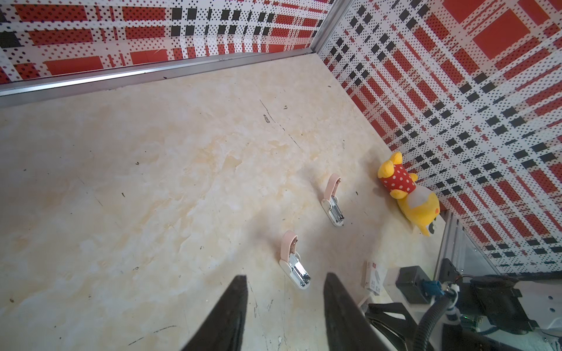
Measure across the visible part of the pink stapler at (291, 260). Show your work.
Real size ~ 8.9 cm
Edge pixels: (283, 235), (300, 288)
Size in the image = sqrt((300 - 283)**2 + (288 - 235)**2) = 56 px
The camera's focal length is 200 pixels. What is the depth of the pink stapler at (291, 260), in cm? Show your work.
Depth = focal length * real size / size in the image = 200 * 8.9 / 56 = 31.8 cm
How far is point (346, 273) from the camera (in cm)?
39.8
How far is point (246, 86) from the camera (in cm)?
47.6
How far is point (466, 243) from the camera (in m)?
0.675
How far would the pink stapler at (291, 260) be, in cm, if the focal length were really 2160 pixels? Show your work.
Depth = focal length * real size / size in the image = 2160 * 8.9 / 56 = 343.3 cm
